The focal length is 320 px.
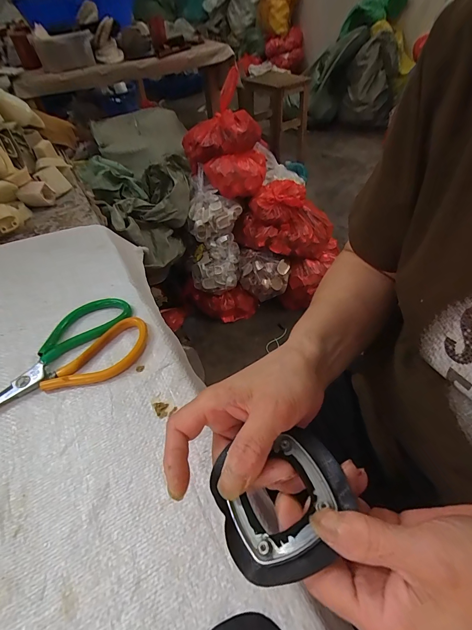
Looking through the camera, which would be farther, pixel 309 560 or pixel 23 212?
pixel 23 212

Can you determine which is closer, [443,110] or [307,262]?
[443,110]

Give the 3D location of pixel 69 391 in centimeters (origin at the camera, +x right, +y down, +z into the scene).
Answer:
(-15.7, 7.2, 30.1)

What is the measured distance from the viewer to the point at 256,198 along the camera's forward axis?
110.8cm

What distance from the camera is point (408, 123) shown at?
8.84 inches

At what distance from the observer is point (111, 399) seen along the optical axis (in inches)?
11.51

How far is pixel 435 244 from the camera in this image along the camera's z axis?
22.6 centimetres

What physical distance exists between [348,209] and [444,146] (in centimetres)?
176.3

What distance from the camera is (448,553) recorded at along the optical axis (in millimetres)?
135

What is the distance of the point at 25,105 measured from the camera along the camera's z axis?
0.607 m

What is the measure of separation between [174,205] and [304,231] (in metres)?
0.473

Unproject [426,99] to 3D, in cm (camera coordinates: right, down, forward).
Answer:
(12.5, -14.1, 20.8)

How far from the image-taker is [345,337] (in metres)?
0.273

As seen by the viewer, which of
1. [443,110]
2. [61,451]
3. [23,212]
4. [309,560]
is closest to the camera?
[309,560]

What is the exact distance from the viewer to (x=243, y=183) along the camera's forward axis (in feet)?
3.596

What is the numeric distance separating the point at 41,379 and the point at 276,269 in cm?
97.8

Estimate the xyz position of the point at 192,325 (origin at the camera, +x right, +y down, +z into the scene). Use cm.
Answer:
(-16.8, 3.9, 122.8)

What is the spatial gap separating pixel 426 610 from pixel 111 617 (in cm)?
18.0

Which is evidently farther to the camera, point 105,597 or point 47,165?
point 47,165

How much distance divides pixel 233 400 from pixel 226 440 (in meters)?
0.030

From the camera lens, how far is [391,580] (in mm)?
147

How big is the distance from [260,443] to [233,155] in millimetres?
1139

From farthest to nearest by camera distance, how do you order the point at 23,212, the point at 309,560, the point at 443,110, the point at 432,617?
the point at 23,212
the point at 443,110
the point at 309,560
the point at 432,617
